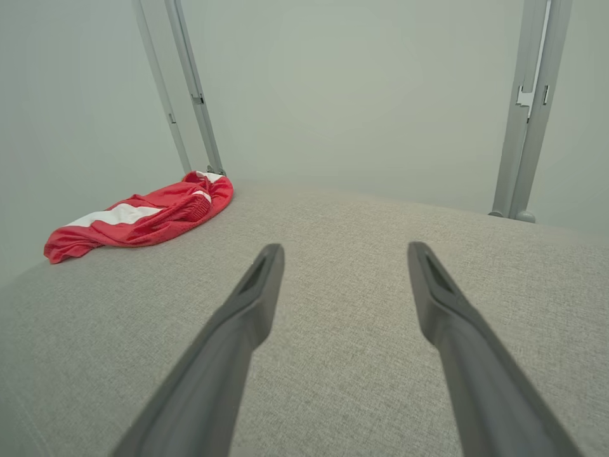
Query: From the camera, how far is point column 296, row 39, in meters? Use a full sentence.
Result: Point column 296, row 39 is at a depth of 0.822 m.
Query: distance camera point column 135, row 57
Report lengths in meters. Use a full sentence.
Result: Seen from the camera, point column 135, row 57 lies at a depth of 0.972 m.
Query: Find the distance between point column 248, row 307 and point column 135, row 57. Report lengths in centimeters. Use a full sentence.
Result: The distance of point column 248, row 307 from point column 135, row 57 is about 114.7 cm.
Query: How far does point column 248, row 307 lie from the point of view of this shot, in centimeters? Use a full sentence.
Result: Seen from the camera, point column 248, row 307 lies at a depth of 8.4 cm.
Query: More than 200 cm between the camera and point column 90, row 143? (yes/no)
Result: No
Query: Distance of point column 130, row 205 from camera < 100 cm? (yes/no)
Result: Yes
